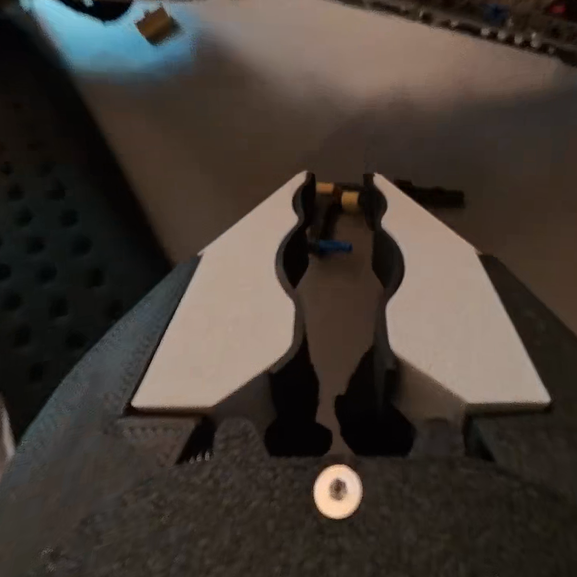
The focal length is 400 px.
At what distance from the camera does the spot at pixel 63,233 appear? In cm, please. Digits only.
23.4
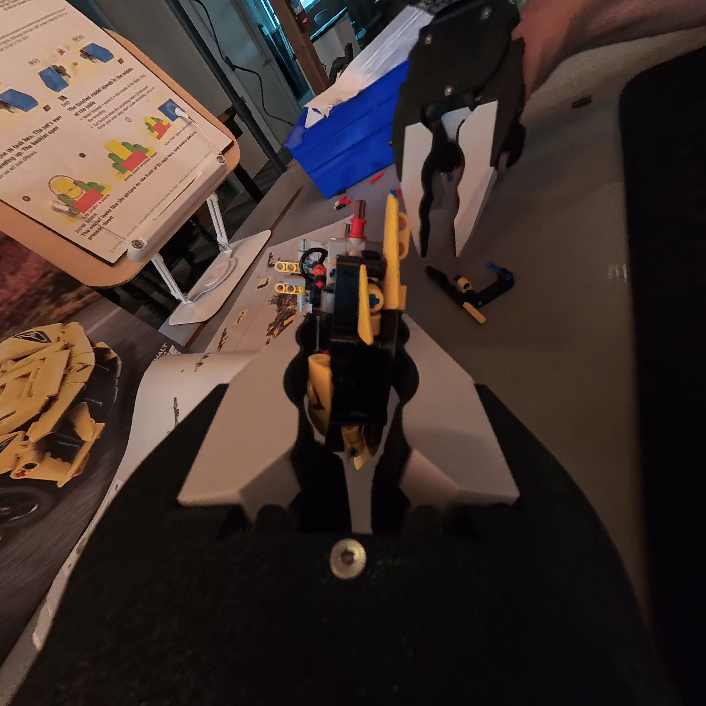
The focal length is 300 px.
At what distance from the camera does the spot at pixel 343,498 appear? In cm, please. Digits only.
19.3
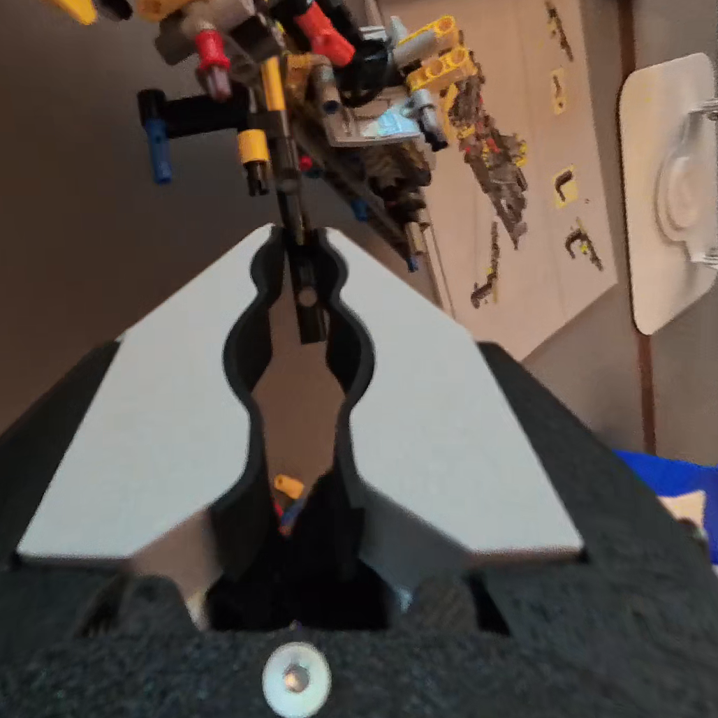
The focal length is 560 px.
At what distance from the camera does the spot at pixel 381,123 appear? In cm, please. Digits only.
18.5
